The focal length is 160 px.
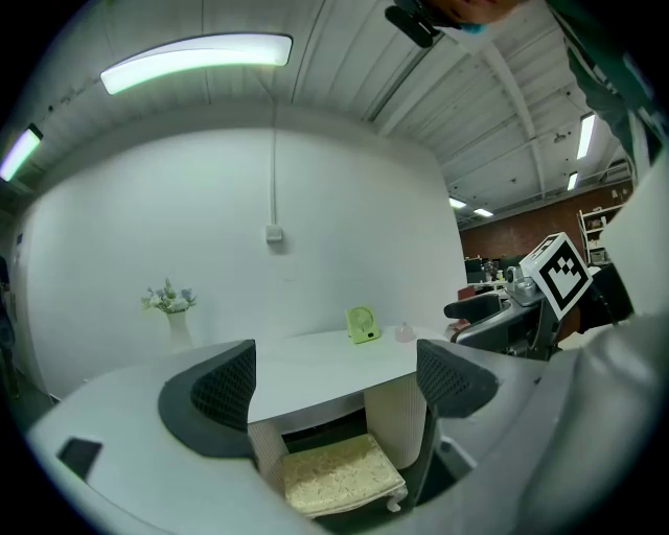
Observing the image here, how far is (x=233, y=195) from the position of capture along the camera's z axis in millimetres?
782

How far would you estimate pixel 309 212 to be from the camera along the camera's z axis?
94.3 cm

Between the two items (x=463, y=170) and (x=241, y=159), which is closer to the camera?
(x=241, y=159)

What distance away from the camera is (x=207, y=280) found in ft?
2.27

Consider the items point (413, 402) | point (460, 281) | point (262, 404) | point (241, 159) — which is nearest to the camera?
point (262, 404)

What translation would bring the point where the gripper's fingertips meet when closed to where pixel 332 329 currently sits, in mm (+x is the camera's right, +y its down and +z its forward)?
(-33, 332, 802)

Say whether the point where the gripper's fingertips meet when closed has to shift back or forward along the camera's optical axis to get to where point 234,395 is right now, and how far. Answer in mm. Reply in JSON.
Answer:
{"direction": "back", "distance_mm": 56}

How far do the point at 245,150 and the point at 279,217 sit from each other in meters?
0.56

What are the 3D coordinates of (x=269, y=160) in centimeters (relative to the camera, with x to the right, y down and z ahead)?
(-44.7, -69.8, 87.9)

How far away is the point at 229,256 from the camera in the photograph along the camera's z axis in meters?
0.75

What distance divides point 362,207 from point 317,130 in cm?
76.7

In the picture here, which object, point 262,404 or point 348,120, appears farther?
point 348,120

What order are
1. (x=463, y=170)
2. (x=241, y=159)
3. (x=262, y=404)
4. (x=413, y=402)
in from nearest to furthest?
(x=262, y=404), (x=413, y=402), (x=241, y=159), (x=463, y=170)

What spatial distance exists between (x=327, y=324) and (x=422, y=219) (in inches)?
48.82

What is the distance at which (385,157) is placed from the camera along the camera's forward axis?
50.17 inches

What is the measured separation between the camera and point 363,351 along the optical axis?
0.57 metres

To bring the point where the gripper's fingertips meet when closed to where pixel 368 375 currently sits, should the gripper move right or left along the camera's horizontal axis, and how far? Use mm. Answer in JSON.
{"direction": "right", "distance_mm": 84}

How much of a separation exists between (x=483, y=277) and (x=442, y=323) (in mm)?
2637

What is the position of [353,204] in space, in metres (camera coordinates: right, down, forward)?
(0.118, -0.437, 1.068)

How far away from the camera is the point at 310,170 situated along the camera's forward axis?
97.9cm

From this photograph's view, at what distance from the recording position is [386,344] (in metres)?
0.60

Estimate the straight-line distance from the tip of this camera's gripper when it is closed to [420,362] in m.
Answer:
0.05

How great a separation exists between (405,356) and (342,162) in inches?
50.27

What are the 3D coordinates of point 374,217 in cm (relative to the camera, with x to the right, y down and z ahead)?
(27.8, -35.7, 112.1)

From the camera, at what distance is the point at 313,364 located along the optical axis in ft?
1.69

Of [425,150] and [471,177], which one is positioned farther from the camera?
[471,177]

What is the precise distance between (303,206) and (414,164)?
4.509 feet
